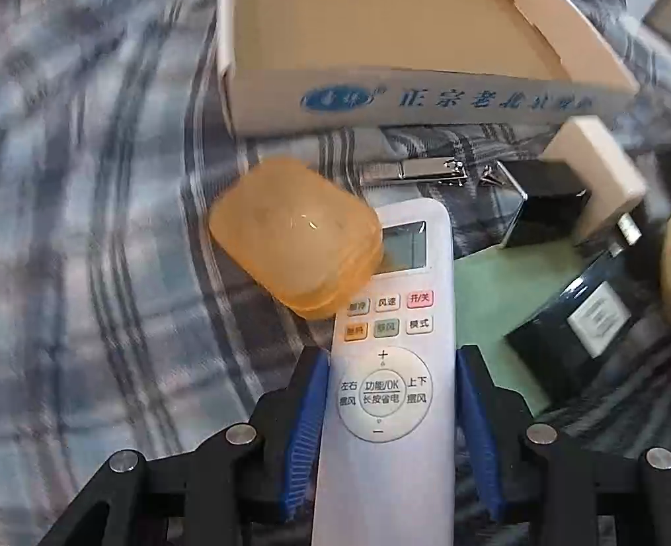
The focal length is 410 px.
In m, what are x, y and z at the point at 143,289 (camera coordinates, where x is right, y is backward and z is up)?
(-0.073, -0.141, -0.007)

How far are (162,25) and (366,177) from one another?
17.3 centimetres

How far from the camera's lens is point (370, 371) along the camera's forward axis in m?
0.11

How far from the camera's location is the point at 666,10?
3.448 feet

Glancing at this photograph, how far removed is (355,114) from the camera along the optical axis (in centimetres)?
17.0

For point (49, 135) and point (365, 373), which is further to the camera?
point (49, 135)

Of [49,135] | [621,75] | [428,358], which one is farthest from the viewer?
[621,75]

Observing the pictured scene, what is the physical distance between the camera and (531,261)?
0.16 metres

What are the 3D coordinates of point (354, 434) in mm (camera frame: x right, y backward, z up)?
(4, -106, -44)

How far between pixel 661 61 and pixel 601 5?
89mm

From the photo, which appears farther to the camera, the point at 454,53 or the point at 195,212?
the point at 454,53

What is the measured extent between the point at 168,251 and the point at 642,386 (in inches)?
8.02

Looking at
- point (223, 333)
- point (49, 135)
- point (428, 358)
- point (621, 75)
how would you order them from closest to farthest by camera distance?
point (428, 358)
point (223, 333)
point (49, 135)
point (621, 75)

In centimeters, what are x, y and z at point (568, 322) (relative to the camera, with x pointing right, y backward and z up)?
(8.4, -13.0, -1.9)

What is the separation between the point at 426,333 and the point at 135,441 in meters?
0.11

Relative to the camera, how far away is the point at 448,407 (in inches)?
3.91

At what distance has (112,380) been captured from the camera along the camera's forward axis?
12.9 cm

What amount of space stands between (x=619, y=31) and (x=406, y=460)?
372mm

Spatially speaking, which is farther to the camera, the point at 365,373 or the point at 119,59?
the point at 119,59

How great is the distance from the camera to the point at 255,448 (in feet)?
0.25

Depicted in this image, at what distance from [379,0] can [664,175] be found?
22.0 centimetres

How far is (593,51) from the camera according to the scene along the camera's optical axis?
0.21 metres

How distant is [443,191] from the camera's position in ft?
0.59
